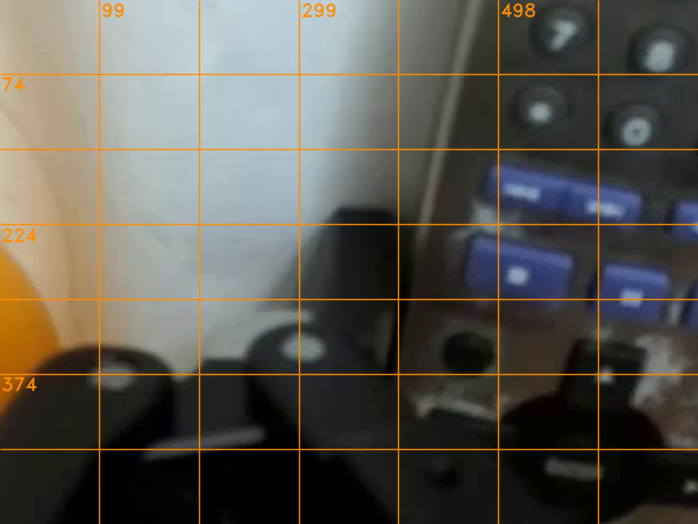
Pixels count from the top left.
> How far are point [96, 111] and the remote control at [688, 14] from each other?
0.073 metres
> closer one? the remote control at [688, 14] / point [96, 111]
the remote control at [688, 14]
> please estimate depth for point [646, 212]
0.132 metres
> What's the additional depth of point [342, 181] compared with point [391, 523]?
0.061 metres
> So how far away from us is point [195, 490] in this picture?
0.117 metres
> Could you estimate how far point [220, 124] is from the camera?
0.148 metres
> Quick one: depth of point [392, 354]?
0.148 metres
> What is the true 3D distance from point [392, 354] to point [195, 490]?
0.038 metres
